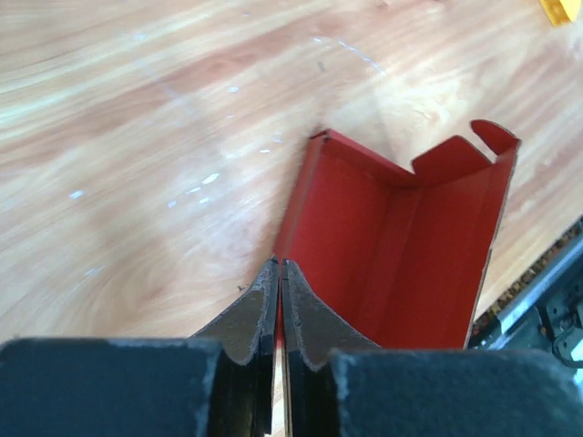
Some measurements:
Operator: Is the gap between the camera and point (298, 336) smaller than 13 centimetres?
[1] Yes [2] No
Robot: [1] Yes
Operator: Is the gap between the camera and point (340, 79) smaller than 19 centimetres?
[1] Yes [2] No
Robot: [2] No
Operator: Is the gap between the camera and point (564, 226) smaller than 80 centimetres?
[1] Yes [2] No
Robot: [1] Yes
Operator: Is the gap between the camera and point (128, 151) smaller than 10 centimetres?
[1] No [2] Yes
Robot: [1] No
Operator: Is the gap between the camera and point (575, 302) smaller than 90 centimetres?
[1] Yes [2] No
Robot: [1] Yes
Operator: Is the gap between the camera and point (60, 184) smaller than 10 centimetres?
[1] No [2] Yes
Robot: [1] No
